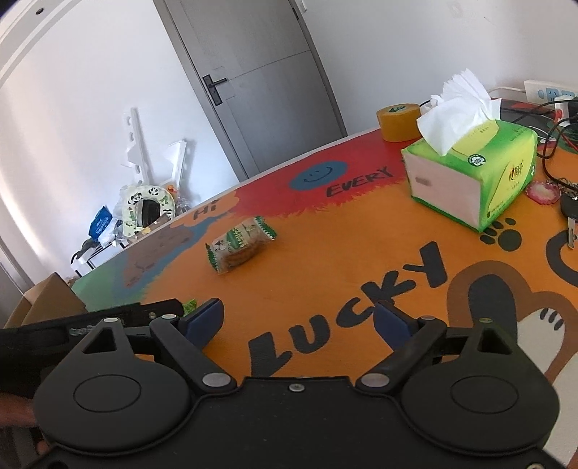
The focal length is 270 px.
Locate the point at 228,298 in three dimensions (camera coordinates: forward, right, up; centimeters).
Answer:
(26.4, -6.9, -6.1)

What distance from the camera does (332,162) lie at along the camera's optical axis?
0.45 m

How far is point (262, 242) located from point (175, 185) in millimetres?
1632

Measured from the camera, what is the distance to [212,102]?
5.349 ft

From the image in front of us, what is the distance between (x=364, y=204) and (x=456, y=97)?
0.532 feet

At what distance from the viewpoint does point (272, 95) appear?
1699 millimetres

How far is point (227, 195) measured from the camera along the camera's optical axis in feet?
1.68

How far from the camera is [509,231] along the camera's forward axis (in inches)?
7.30

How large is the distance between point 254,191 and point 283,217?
13.7 cm

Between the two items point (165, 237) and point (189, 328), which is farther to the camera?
point (165, 237)

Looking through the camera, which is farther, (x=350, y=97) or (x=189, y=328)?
(x=350, y=97)

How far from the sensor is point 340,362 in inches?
6.52

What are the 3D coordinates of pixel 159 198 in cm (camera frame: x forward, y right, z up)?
(155.1, -86.6, 25.3)

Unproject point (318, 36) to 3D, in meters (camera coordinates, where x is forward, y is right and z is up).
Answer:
(1.410, 0.143, 1.320)

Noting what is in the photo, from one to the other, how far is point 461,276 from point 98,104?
2.22 m

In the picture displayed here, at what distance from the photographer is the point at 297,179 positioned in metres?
0.44

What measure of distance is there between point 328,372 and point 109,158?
7.039ft

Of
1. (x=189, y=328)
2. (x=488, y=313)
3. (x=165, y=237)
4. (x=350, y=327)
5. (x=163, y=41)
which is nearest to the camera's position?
(x=189, y=328)

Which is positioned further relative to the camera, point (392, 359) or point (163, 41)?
point (163, 41)

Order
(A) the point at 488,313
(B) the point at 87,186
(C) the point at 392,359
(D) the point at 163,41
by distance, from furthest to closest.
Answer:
1. (B) the point at 87,186
2. (D) the point at 163,41
3. (A) the point at 488,313
4. (C) the point at 392,359

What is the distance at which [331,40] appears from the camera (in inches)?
50.60

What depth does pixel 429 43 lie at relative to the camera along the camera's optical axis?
0.64 meters

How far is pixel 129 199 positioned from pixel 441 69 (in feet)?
5.74
